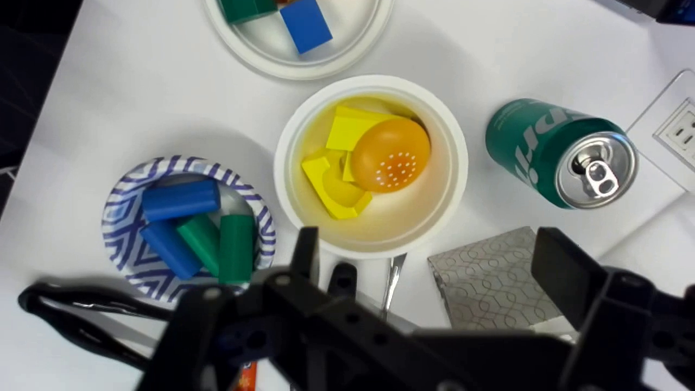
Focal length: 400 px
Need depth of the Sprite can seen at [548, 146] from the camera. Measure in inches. Approximately 10.2 in
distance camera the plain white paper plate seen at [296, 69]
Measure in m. Approximately 0.325 m
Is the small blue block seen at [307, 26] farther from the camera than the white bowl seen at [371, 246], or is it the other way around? The white bowl
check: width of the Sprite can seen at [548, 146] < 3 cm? No
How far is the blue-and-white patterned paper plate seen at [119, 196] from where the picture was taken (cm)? Approximately 32.8 cm
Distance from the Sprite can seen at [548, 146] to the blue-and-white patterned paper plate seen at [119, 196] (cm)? Approximately 32.7 cm
